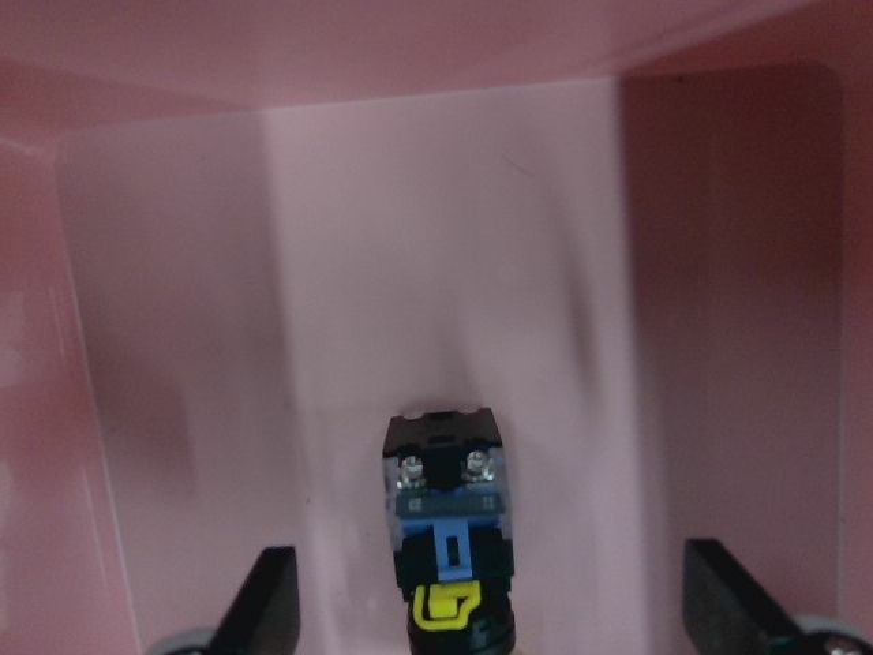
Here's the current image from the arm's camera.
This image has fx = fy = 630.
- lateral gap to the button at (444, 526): Left by 0.4 in
